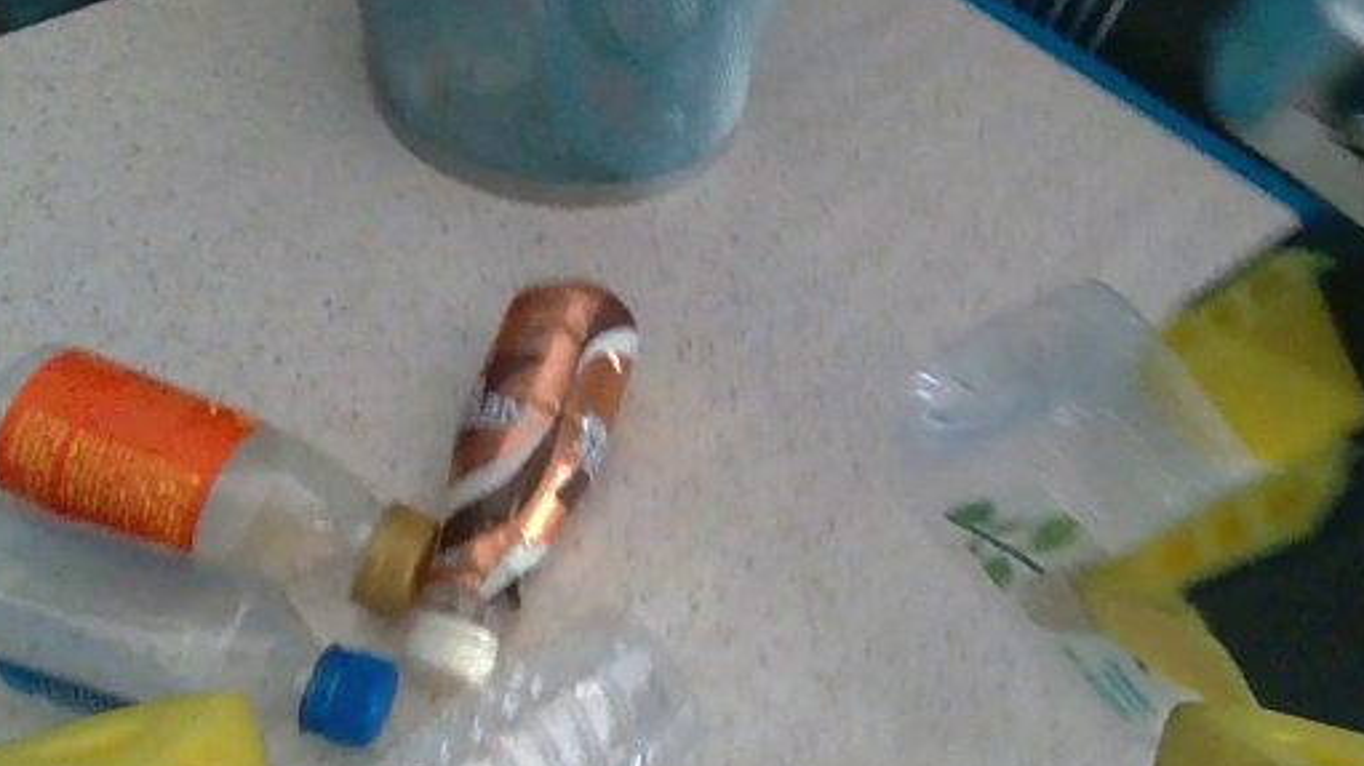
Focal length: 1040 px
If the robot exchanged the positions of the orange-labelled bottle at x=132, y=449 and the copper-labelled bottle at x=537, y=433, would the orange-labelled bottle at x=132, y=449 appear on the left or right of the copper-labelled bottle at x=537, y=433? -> right
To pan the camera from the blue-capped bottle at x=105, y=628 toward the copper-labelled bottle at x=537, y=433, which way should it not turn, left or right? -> left
